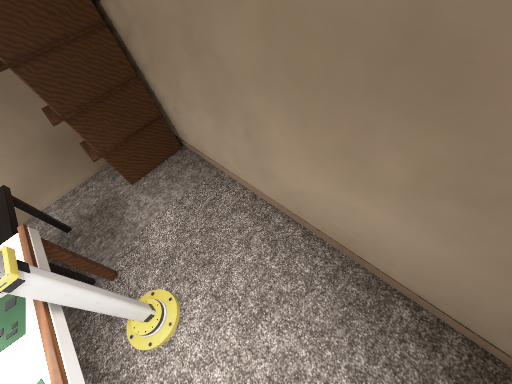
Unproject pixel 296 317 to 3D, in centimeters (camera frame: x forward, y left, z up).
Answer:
(135.9, -25.1, -77.7)

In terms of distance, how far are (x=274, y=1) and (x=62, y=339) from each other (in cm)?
141.8

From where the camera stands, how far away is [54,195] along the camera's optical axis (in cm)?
246.7

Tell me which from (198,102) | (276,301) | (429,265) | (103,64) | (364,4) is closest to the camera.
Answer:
(364,4)

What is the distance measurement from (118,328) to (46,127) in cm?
202.2

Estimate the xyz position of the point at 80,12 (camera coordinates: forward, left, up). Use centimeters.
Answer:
(152.4, 121.9, 124.6)

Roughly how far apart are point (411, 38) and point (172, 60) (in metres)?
1.360

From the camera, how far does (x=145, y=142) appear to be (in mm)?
2273

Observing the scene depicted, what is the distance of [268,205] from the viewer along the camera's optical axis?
6.208 feet

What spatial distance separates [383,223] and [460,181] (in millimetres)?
417

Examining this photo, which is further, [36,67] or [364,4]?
[36,67]

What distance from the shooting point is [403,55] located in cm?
53.6

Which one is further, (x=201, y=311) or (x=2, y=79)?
(x=2, y=79)

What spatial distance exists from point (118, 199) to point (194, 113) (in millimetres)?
1315

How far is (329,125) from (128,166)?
213.7 centimetres

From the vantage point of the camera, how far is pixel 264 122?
1148 millimetres

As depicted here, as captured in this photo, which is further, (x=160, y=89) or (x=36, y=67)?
(x=160, y=89)

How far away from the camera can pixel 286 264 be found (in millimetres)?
1563

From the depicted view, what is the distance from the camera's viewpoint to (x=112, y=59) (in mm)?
1767

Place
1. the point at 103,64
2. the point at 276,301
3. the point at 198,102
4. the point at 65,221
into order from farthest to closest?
the point at 65,221
the point at 103,64
the point at 198,102
the point at 276,301

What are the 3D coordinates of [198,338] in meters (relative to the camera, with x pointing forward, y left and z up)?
(1.397, 0.366, -0.932)

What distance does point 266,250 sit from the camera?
1.655 metres

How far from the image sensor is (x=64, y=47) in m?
1.549
